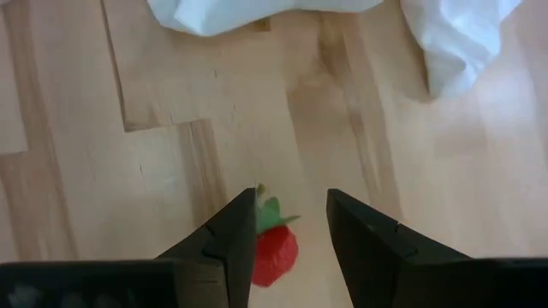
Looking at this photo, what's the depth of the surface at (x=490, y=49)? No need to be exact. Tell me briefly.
About 17cm from the camera.
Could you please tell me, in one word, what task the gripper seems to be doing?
Grasping
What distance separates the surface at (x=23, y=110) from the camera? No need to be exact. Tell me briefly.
Approximately 13cm.
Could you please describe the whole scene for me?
A dark gripper with two fingers is held over a light wooden surface. A red, strawberry-like object with a green top lies near the fingers. Some white, cloth-like material is visible along the top of the view.
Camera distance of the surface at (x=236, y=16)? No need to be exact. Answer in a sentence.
That's 13cm.
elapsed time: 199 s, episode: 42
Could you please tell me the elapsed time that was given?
The elapsed time given is 199 s.
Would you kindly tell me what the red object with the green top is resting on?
It is resting on the wooden surface.
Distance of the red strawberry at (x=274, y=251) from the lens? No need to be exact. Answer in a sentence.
It's about 14cm away.
